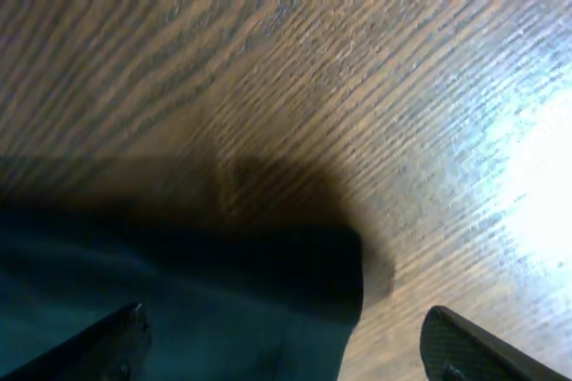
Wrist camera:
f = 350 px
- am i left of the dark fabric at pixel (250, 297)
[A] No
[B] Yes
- A
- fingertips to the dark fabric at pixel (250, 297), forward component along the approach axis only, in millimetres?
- 16 millimeters.
